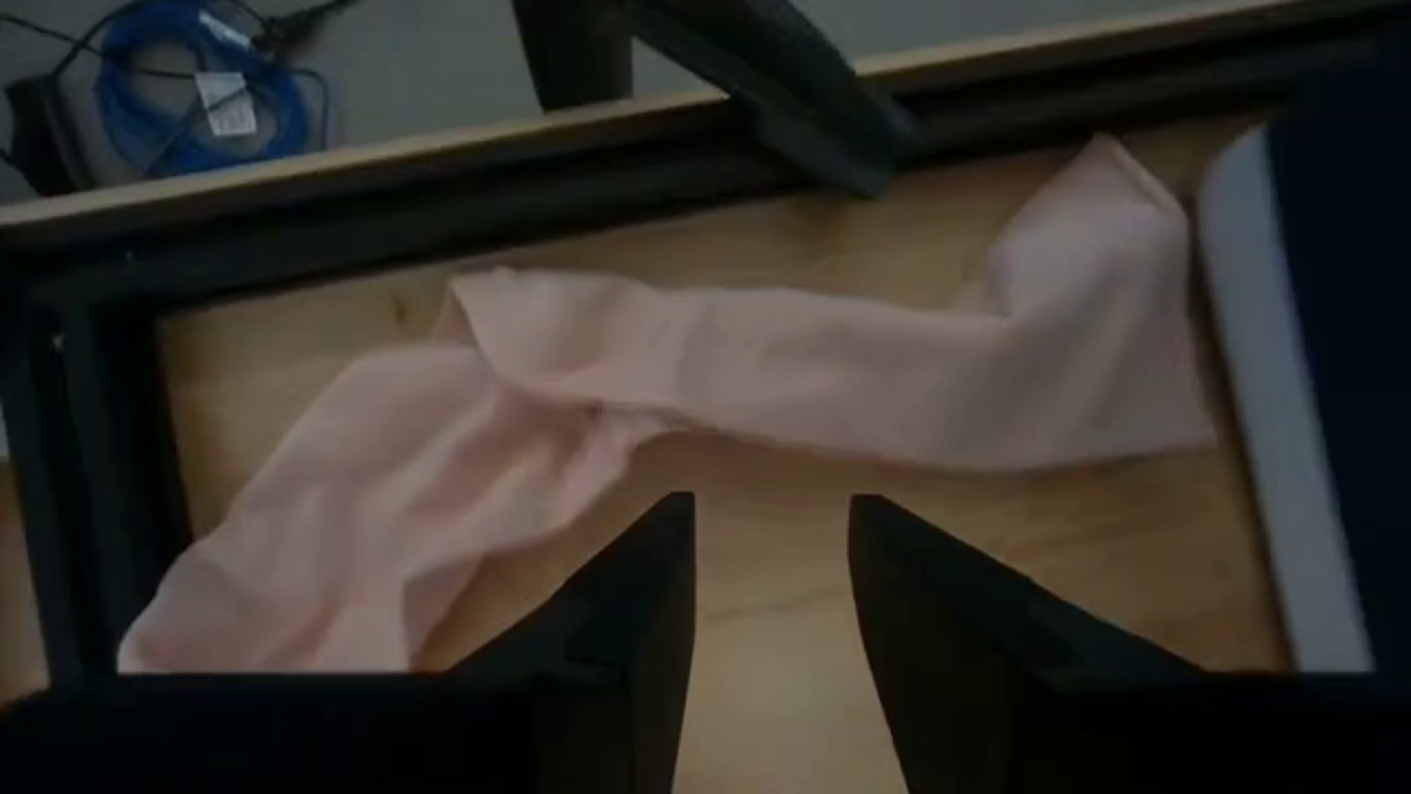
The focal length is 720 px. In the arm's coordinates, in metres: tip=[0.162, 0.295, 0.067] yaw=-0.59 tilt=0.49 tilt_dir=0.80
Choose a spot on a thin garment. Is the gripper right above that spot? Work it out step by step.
Thin garment: pixel (472, 431)
Spot straight below the gripper: (728, 520)
Error right in the image ≈ -0.060 m
Error up in the image ≈ 0.020 m
Image right, in the arm's axes = (cos(yaw), sin(yaw)) = (cos(-0.59), sin(-0.59)) = (0.831, -0.556)
Image up, in the arm's axes = (-sin(yaw), cos(yaw)) = (0.556, 0.831)
Move = error right · image right + error up · image up = -0.060 · (0.831, -0.556) + 0.020 · (0.556, 0.831) = (-0.039, 0.050) m
New position = tip + move = (0.162, 0.295) + (-0.039, 0.050) = (0.123, 0.345) m
Length of the move = √((-0.039)² + 0.050²) = 0.063 m
Lined up (within 0.02 m)? 0.063 ≥ 0.02, so no
